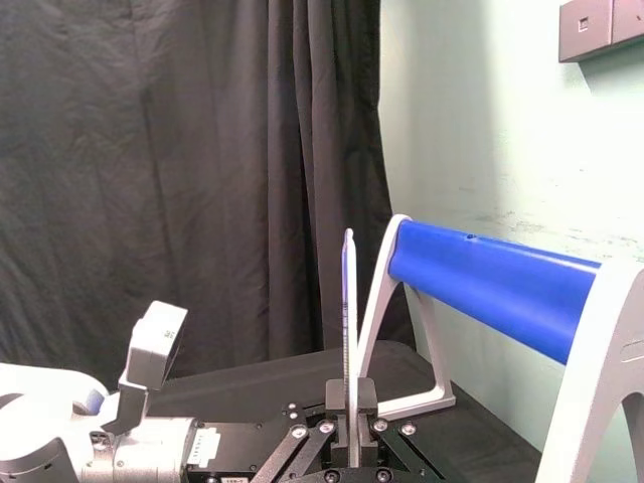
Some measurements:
the spot at pixel column 133, row 280 distance to camera: 1183 millimeters.
the spot at pixel column 309, row 375 depth value: 647 millimeters.
lens-to-spot at pixel column 75, row 313 distance: 1205 millimeters.
d(the spot at pixel column 240, row 338, the spot at pixel column 150, row 70): 785 millimeters.
the spot at pixel column 37, row 338 range from camera: 1217 millimeters.
real distance the spot at pixel column 133, row 280 to the spot at pixel column 75, row 313: 216 millimeters.
the spot at pixel column 150, row 70 camera distance: 1077 millimeters.
